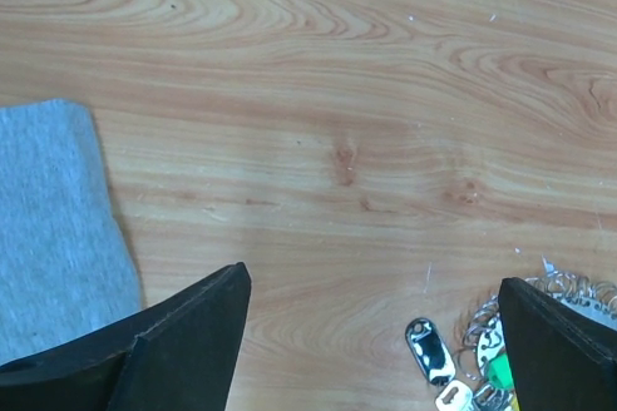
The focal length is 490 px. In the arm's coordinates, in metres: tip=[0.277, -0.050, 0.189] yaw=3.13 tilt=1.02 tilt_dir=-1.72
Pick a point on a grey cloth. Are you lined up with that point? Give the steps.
Grey cloth: at (49, 271)
Spot straight below the gripper: (315, 285)
Offset right in the image ≈ -0.148 m
Offset up in the image ≈ 0.004 m
Image right, in the arm's axes = (cos(yaw), sin(yaw)) = (cos(3.13), sin(3.13)) = (-1.000, 0.012)
Image up, in the arm's axes = (-sin(yaw), cos(yaw)) = (-0.012, -1.000)
Move = offset right * image right + offset up * image up = -0.148 * (-1.000, 0.012) + 0.004 * (-0.012, -1.000) = (0.148, -0.006) m
New position = tip + move = (0.277, -0.050) + (0.148, -0.006) = (0.425, -0.056) m
Length of the move = sqrt(0.148^2 + (-0.006)^2) = 0.148 m
Lined up (within 0.02 m)? 0.148 >= 0.02, so no
